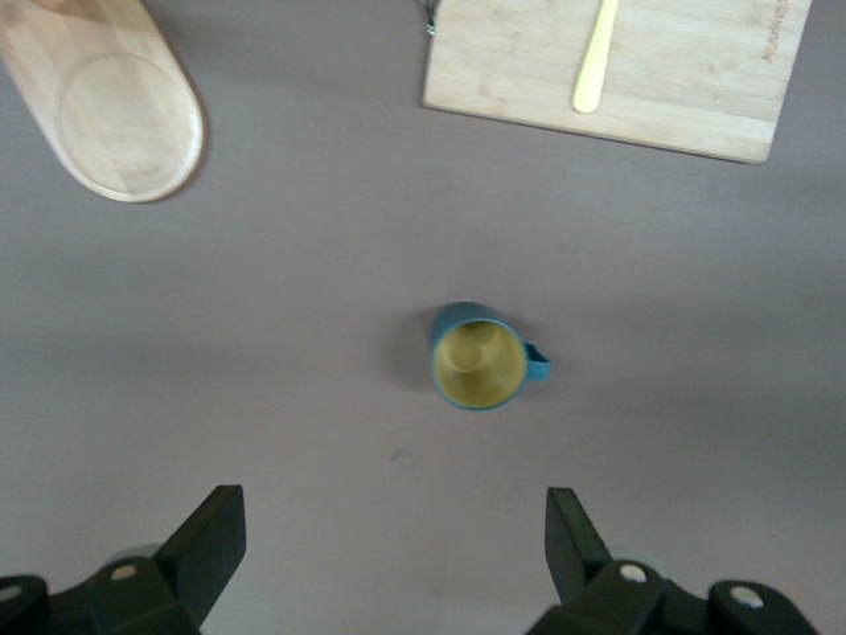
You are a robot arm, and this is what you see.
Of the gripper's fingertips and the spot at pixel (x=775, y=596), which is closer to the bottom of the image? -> the spot at pixel (x=775, y=596)
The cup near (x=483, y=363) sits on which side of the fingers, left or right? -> right
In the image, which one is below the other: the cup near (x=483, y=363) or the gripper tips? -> the gripper tips
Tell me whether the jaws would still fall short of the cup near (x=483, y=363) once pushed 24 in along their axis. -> no
